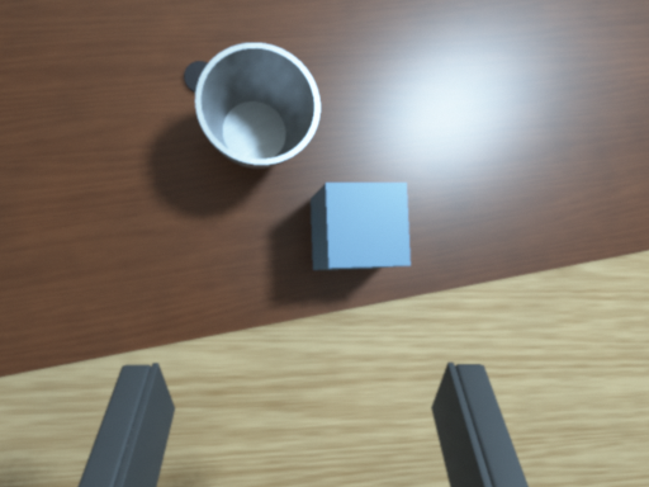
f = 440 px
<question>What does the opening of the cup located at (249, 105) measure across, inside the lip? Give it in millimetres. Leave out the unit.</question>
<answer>52</answer>
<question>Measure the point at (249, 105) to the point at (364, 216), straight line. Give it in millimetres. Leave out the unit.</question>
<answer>92</answer>
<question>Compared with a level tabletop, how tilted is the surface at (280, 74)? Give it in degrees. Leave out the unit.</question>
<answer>79</answer>
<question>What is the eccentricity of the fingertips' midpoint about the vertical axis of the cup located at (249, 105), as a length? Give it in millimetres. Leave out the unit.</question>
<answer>110</answer>
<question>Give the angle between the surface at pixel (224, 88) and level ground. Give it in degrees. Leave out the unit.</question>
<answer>76</answer>
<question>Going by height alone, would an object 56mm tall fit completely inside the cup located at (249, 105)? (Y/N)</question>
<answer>N.</answer>
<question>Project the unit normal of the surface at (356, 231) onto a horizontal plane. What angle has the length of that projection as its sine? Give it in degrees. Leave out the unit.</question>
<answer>0</answer>
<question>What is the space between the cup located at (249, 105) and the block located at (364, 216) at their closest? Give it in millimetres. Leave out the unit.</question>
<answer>19</answer>
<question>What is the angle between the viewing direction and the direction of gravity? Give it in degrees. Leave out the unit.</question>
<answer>13</answer>
